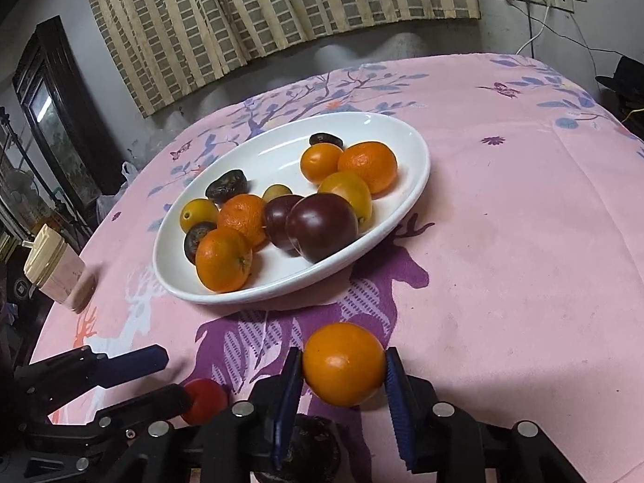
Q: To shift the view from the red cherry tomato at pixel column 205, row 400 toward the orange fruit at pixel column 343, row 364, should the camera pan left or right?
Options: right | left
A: right
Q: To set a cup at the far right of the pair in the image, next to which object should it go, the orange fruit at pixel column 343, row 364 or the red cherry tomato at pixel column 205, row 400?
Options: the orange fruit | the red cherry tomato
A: the orange fruit
